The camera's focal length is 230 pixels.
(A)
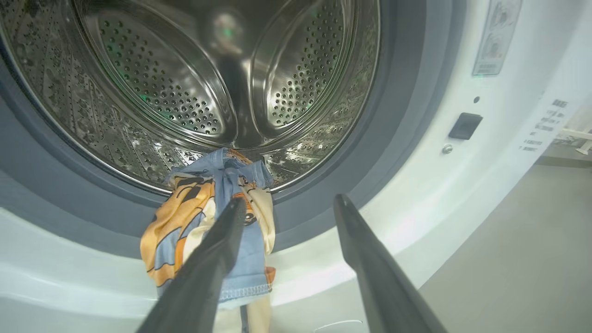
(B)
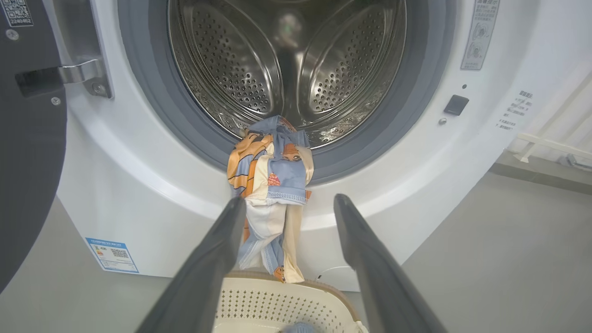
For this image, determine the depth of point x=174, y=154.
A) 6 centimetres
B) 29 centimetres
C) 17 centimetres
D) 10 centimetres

B

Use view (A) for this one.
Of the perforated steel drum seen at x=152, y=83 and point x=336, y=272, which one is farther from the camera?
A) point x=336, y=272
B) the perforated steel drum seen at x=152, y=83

B

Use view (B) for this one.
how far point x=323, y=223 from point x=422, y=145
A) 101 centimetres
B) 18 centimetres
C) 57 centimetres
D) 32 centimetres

B

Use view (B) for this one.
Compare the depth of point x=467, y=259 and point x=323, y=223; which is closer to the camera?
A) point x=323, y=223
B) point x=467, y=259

A

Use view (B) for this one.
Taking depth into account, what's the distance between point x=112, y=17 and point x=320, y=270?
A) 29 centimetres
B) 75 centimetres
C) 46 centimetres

C

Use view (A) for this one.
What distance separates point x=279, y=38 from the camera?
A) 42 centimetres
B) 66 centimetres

A

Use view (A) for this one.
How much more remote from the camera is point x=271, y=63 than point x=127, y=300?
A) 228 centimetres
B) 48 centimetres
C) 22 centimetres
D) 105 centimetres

C

